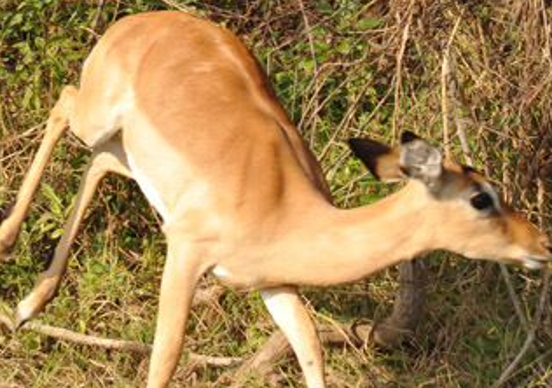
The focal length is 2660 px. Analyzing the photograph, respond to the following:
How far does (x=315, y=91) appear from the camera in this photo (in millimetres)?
11679

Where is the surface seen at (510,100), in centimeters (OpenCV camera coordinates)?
(96, -38, 1089)

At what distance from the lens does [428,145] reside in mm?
8368

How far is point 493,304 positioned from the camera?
36.6ft

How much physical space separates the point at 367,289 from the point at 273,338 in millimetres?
1148

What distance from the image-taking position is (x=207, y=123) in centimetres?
968

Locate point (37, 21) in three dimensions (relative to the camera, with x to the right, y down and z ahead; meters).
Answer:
(-1.12, -0.81, 12.52)

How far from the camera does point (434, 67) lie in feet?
36.6

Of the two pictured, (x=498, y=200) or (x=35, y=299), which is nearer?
(x=498, y=200)

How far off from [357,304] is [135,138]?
65.0 inches

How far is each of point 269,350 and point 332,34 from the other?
92.1 inches

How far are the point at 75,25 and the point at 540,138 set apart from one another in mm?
2595

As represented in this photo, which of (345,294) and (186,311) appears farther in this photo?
(345,294)

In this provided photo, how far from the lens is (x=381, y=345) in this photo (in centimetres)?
1070

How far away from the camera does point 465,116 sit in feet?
36.6

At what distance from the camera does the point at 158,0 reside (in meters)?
12.8

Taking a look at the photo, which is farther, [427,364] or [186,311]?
[427,364]

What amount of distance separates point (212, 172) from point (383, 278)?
2.42 m

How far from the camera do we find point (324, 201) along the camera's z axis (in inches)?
364

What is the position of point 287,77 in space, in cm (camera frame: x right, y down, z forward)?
(5, -55, 1267)

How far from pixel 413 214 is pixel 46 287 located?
7.59ft
